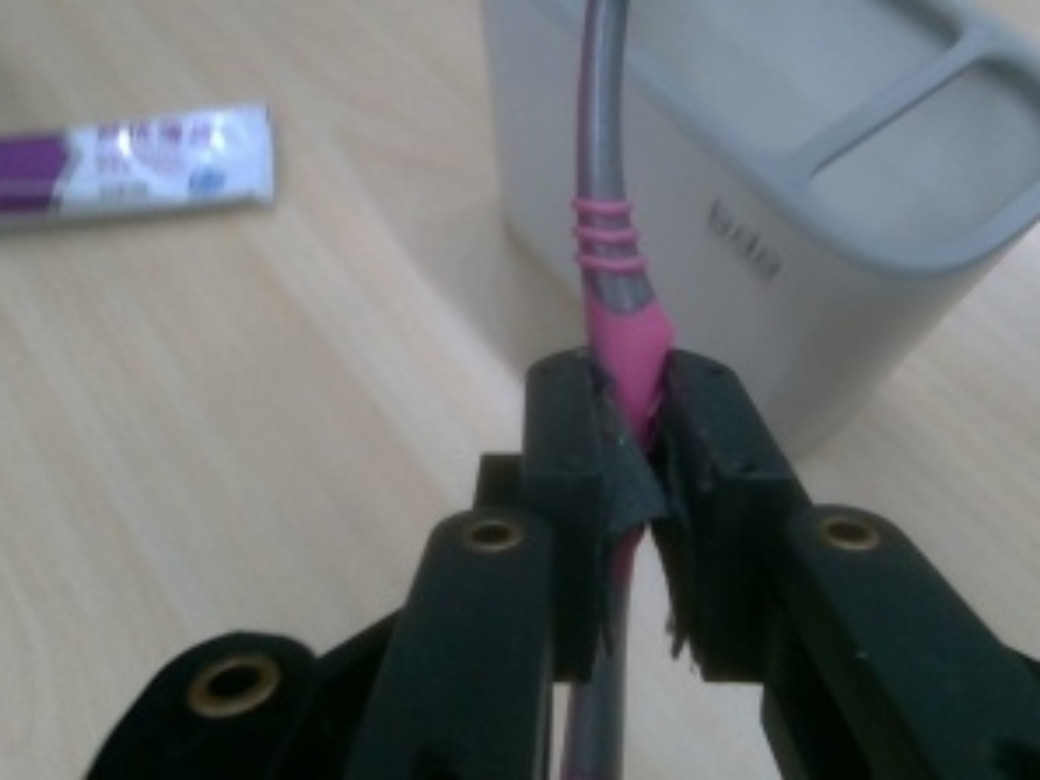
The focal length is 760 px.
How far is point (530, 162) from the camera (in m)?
0.232
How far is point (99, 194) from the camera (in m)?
0.266
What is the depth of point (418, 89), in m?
0.313
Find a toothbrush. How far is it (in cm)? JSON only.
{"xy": [628, 323], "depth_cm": 9.5}
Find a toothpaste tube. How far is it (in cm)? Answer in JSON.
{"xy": [190, 159], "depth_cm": 27.7}
